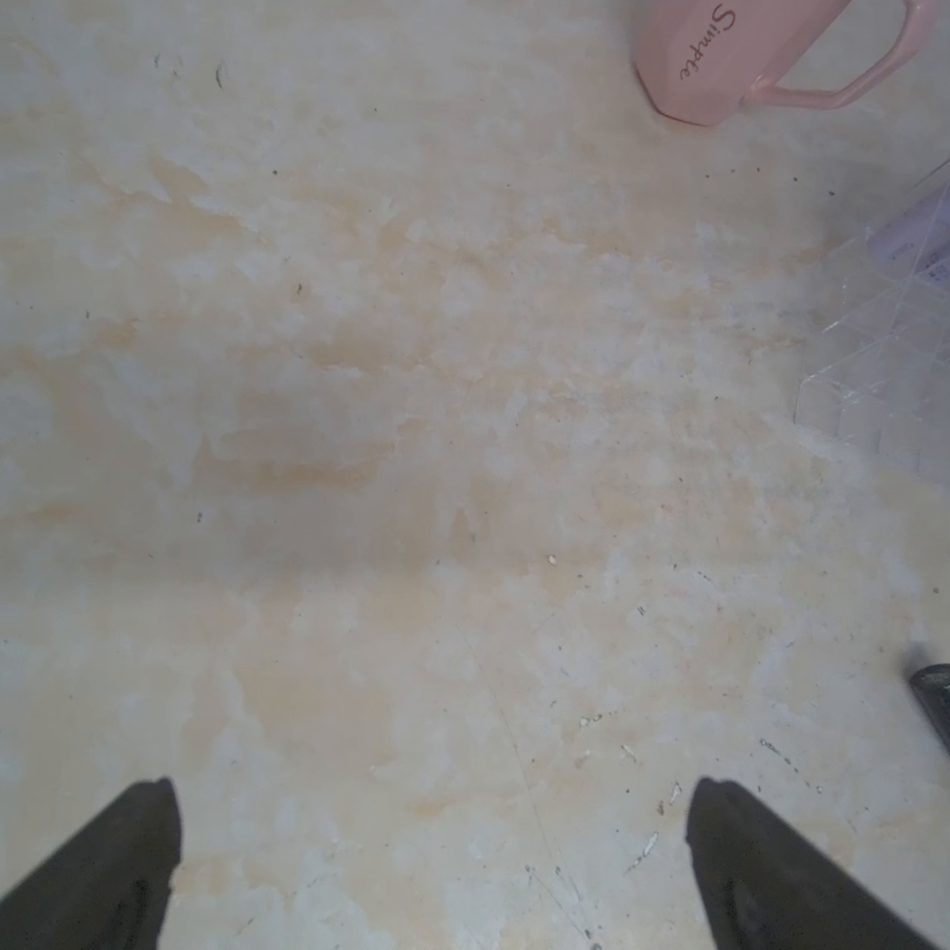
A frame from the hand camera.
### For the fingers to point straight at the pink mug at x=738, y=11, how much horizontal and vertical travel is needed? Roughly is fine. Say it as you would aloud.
right by fourteen centimetres, then up by fifteen centimetres

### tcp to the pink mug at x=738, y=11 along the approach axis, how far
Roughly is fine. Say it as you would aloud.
twenty-four centimetres

